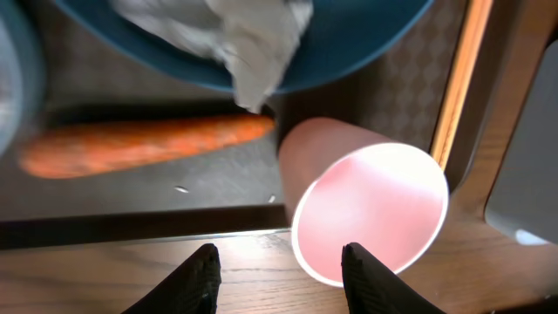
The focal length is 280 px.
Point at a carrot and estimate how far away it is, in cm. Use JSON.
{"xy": [84, 149], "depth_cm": 14.4}
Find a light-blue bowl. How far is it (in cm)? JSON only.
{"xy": [357, 26], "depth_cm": 14.6}
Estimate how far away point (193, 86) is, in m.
0.170
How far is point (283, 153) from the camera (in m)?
0.180
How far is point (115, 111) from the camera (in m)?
0.166
